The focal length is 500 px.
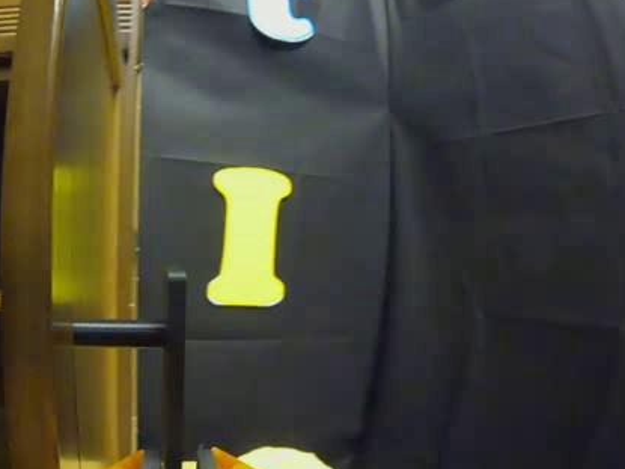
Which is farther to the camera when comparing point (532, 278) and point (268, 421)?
point (268, 421)

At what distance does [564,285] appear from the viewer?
739 millimetres

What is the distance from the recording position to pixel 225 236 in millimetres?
965

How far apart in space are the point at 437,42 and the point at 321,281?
0.674 m

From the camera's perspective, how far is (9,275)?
5.24 inches

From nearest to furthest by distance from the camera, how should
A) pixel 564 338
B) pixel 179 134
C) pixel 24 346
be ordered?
1. pixel 24 346
2. pixel 564 338
3. pixel 179 134

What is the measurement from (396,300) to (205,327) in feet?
1.452

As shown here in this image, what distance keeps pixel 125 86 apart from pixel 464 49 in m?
0.834

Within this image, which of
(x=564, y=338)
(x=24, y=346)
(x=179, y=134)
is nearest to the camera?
(x=24, y=346)

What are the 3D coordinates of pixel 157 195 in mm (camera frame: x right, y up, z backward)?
(-299, 88, -899)

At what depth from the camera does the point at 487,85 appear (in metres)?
0.902

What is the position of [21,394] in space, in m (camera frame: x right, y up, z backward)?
(-0.095, -0.063, -0.133)

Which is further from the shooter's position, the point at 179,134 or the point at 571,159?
the point at 179,134

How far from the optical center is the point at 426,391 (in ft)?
3.233

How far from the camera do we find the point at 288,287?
1.034 m

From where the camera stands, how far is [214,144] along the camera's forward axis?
37.79 inches

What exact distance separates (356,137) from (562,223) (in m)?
0.544

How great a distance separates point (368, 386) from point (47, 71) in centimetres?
112.8

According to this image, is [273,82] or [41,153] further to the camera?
[273,82]

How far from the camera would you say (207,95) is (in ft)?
3.143

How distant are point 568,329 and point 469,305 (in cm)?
24.0

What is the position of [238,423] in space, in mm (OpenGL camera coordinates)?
(-141, -474, -993)

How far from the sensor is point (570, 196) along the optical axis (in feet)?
2.424
